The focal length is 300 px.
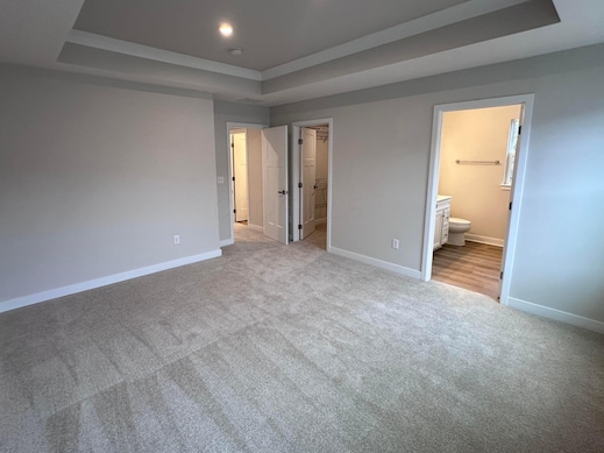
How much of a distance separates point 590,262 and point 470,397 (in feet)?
5.88

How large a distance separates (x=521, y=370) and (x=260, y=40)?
369 cm

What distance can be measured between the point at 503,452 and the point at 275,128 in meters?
4.80

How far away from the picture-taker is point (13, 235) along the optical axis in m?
2.92

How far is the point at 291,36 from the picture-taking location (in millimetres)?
2892

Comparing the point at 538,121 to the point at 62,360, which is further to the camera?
the point at 538,121

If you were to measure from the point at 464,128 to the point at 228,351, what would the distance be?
535cm

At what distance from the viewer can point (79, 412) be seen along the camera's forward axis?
1.86 meters

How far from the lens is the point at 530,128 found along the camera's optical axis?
284 centimetres

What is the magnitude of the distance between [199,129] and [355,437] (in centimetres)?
390

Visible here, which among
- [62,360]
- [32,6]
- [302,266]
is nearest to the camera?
[32,6]

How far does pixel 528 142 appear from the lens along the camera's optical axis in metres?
2.88

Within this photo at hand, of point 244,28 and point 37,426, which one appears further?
point 244,28

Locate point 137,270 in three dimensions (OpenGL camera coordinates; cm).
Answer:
(-218, -57, -387)

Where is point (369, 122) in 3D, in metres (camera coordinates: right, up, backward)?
(0.90, 1.42, -4.01)

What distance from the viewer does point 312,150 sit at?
5733mm

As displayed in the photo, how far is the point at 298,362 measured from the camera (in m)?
2.35

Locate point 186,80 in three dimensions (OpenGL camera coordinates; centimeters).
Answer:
(-142, 179, -346)

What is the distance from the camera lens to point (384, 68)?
2978 millimetres

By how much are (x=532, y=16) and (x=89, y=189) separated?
14.5 ft

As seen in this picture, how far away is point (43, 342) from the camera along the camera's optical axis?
2.50 metres

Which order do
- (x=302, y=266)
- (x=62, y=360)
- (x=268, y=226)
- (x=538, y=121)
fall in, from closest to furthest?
(x=62, y=360), (x=538, y=121), (x=302, y=266), (x=268, y=226)

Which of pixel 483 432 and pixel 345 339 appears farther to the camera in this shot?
pixel 345 339
